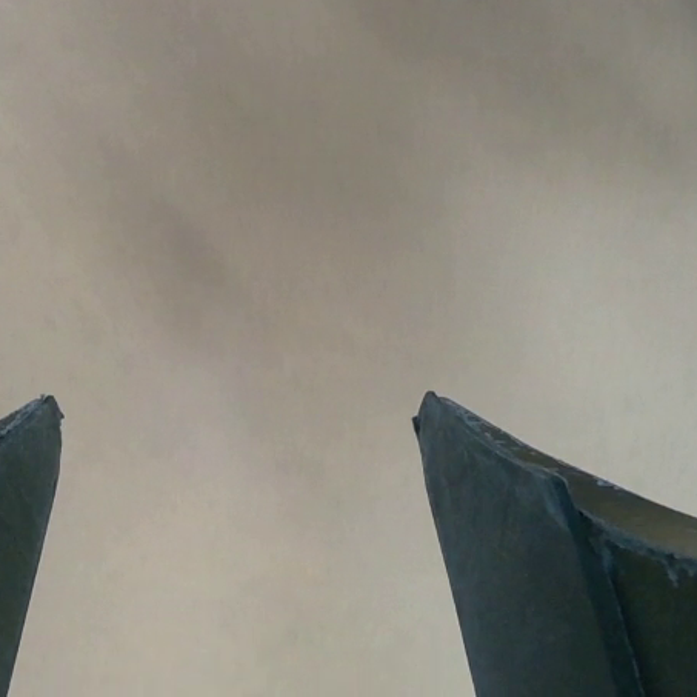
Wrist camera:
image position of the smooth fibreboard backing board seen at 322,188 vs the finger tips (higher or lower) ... higher
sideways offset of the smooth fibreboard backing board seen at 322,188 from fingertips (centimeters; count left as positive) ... -3
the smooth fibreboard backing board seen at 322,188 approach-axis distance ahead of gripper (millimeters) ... 133
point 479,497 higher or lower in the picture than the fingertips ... lower
